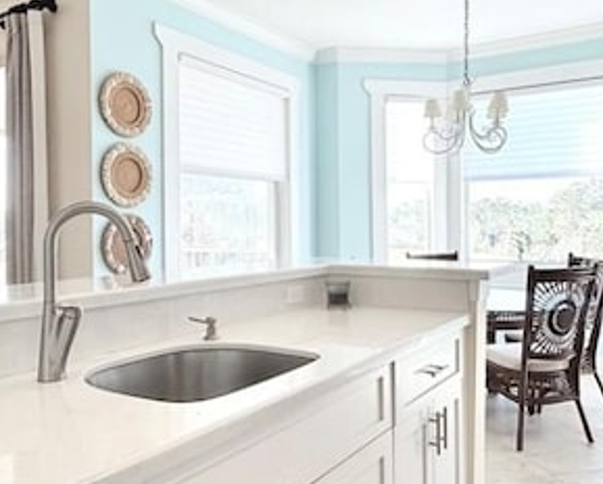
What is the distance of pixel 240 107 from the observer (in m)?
4.60

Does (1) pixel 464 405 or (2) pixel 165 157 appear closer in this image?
(1) pixel 464 405

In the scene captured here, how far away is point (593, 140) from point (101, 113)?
3.73 m

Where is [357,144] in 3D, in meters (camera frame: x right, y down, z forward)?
(0.50, -0.86, 5.37)

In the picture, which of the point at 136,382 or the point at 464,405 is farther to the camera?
the point at 464,405

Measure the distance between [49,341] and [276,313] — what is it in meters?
1.06

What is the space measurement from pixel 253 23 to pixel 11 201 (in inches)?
86.5

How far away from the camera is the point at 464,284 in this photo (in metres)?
2.29

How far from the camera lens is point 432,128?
13.6 ft

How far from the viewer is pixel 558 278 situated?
3.31 metres

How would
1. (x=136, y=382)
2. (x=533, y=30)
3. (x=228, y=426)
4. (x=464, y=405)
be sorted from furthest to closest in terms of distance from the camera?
(x=533, y=30), (x=464, y=405), (x=136, y=382), (x=228, y=426)

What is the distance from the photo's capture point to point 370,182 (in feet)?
17.6

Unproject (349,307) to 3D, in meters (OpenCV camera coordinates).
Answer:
(0.19, 0.26, 2.46)

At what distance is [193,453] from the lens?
98 centimetres

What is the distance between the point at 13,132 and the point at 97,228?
76cm

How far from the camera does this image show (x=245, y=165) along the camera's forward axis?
15.3ft

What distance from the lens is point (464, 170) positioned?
5.38 m

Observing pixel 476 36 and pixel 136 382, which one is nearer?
pixel 136 382

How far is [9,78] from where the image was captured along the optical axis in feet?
11.2

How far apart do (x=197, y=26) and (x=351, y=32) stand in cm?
143

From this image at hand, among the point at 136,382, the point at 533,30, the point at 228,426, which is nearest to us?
the point at 228,426

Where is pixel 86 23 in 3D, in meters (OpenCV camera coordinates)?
(-1.16, -1.17, 3.25)

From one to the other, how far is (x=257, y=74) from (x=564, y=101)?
2.49 metres
